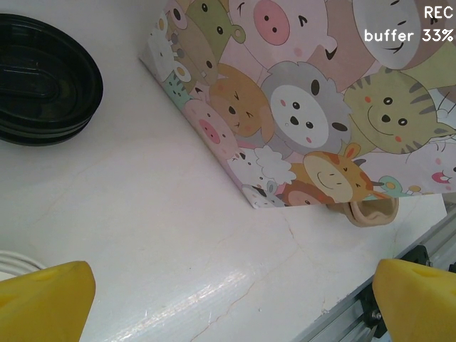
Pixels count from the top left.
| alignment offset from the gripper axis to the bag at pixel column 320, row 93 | Right: 56 mm, up: 39 mm |
